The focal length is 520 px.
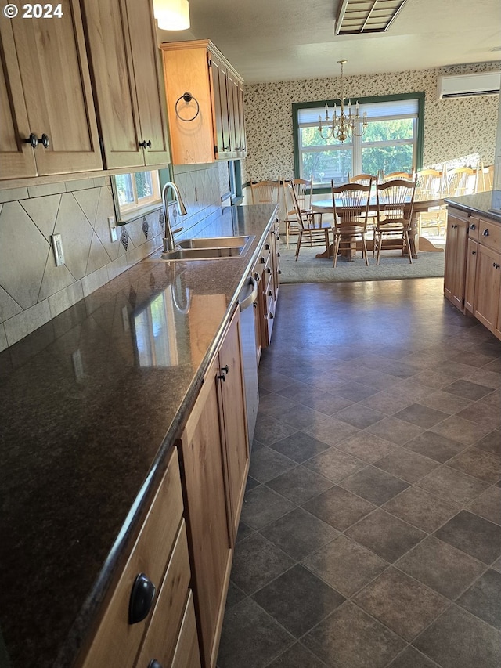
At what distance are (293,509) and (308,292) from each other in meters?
3.45

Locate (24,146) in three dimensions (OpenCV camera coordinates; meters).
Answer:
(-0.46, -0.38, 1.05)

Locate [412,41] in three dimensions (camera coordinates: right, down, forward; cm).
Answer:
(181, -327, 582)

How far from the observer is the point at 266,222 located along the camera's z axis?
13.0 feet

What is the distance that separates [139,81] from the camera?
190 centimetres

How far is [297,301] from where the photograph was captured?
4.95 m

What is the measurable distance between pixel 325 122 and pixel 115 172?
760cm

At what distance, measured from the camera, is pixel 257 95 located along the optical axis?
28.0 feet

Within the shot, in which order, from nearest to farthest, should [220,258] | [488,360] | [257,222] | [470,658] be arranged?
[470,658] → [220,258] → [488,360] → [257,222]

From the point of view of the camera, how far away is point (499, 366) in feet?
10.7

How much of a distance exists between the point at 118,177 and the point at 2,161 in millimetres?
1677

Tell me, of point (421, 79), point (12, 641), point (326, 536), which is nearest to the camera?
point (12, 641)

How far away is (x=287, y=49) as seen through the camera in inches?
221

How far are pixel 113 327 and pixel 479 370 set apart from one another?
2.46m

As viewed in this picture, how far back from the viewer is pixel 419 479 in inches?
86.0

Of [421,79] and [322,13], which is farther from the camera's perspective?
[421,79]

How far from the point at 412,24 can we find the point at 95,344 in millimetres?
4829

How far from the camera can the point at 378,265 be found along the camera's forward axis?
6266 millimetres

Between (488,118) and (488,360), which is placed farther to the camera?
(488,118)

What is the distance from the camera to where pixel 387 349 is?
365 cm

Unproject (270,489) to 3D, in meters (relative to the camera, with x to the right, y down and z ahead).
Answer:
(0.08, 0.65, 2.17)

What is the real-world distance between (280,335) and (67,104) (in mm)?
2919

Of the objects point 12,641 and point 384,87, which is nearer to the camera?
point 12,641
